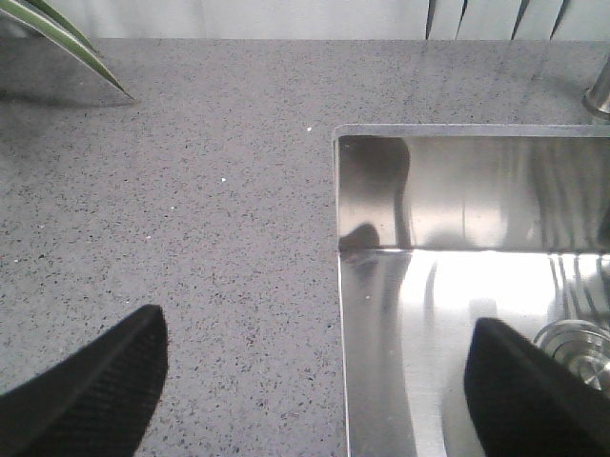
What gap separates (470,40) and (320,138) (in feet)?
0.894

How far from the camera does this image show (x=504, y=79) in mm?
538

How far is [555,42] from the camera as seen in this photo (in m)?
0.590

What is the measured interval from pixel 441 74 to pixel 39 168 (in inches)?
17.14

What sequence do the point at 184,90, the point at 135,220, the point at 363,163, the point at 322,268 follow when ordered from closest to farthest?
1. the point at 322,268
2. the point at 135,220
3. the point at 363,163
4. the point at 184,90

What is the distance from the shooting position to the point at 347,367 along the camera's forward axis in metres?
0.315

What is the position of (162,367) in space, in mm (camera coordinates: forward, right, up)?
(110, -31, -37)

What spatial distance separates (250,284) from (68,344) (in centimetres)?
13.0

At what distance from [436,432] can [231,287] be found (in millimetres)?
168

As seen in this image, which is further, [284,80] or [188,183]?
[284,80]

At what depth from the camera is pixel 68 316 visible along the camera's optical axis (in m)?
0.338

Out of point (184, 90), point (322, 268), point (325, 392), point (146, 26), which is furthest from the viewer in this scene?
point (146, 26)

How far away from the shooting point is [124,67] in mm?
548

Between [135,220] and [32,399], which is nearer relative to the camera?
[32,399]

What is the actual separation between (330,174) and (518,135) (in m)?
0.197

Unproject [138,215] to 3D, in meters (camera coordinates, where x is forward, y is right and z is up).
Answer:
(0.399, -0.133, -0.004)

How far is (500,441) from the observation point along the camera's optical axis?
9.5 centimetres

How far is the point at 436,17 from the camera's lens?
1.899 feet

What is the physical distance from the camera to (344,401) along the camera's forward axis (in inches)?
11.79

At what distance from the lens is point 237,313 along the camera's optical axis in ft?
1.111

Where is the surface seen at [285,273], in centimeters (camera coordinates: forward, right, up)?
(36.1, -0.8, -4.9)

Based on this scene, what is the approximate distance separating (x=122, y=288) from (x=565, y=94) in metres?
0.493
